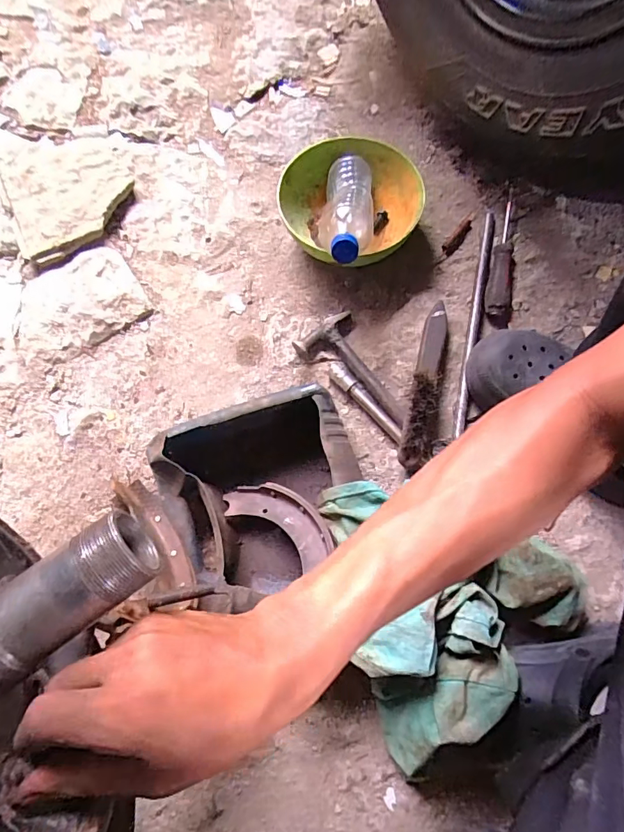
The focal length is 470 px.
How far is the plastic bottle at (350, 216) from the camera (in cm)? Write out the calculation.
Edges: (346, 155), (352, 263)
Real size parallel to the image plane ~ 13.8 cm
Apparent size = sqrt((352 - 346)**2 + (263 - 155)**2) = 108 px
Distance from the camera = focal length * real size / apparent size = 470 * 13.8 / 108 = 60.1 cm
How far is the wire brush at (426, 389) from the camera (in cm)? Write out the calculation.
Edges: (442, 301), (408, 477)
Real size parallel to the image plane ~ 23.3 cm
Apparent size = sqrt((442 - 408)**2 + (477 - 301)**2) = 179 px
Distance from the camera = focal length * real size / apparent size = 470 * 23.3 / 179 = 61.2 cm
